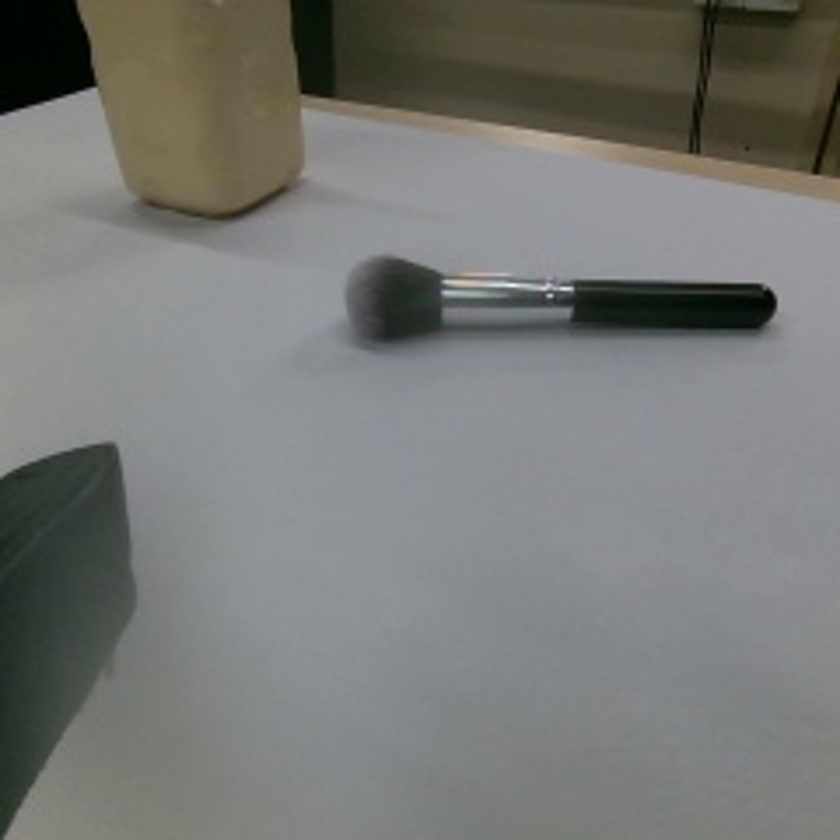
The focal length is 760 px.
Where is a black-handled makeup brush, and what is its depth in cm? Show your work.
Position in the image: (397, 292)
Opposite edges: (348, 297), (771, 297)
Size in the image = 771 - 348 = 423 px
Real size ≈ 16.1 cm
Depth = focal length · real size / size in the image = 760 · 16.1 / 423 = 28.9 cm
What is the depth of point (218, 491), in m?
0.229
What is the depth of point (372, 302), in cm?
28.6
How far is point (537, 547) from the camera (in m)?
0.208
